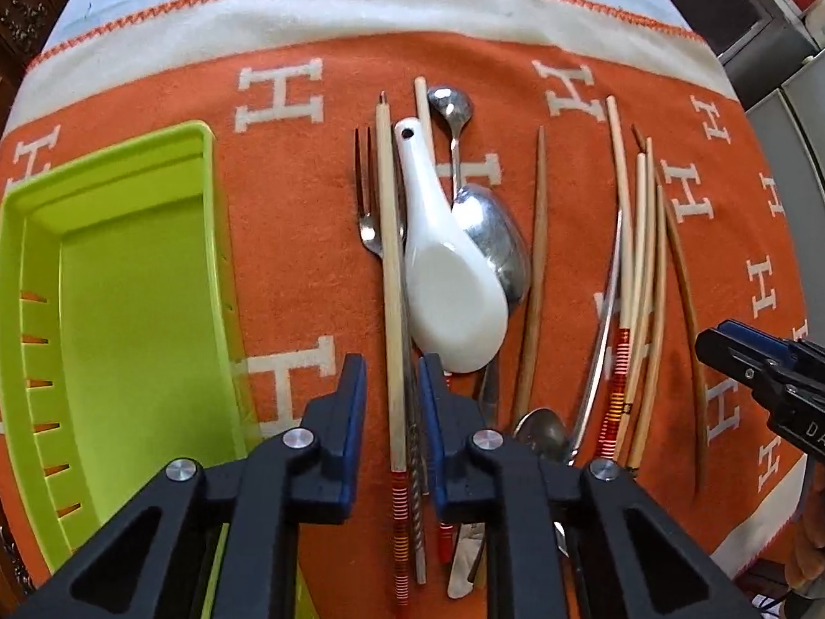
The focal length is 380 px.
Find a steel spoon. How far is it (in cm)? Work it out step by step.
Location: (490, 235)
Opposite edges: (463, 185), (527, 289)
Span in the image = sqrt((527 - 463)**2 + (289 - 185)**2) = 122 px
Physical span ~ 5.7 cm
Depth = focal length * physical span / span in the image = 380 * 5.7 / 122 = 17.8 cm
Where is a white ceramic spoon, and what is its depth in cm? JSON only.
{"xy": [450, 285], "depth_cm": 14.7}
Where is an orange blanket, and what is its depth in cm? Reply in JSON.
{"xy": [574, 55], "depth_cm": 21.3}
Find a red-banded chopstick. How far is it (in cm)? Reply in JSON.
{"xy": [392, 297], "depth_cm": 15.3}
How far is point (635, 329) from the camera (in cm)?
17.1
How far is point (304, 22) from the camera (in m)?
0.194
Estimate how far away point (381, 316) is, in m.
0.163
